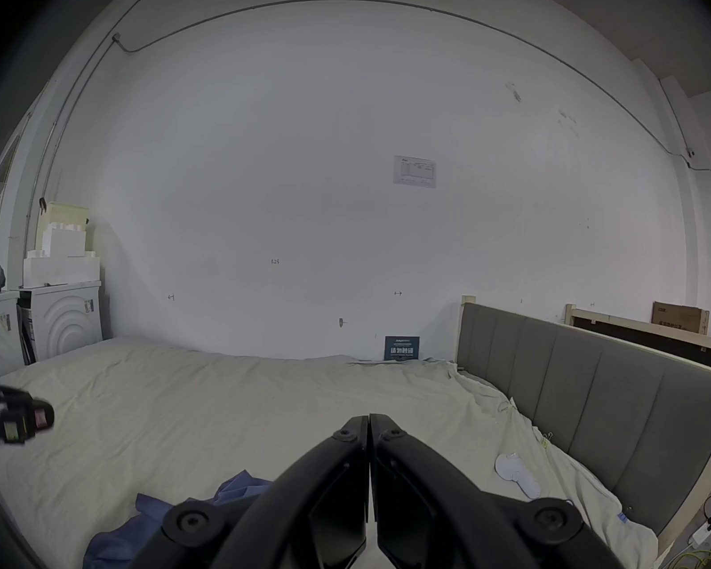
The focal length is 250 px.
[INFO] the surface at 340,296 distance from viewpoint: 1.222 meters
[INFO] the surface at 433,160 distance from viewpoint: 1.213 meters
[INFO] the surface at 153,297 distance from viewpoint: 1.194 meters
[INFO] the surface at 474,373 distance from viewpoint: 0.904 meters
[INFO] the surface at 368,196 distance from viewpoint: 1.213 meters
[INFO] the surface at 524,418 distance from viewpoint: 0.512 meters
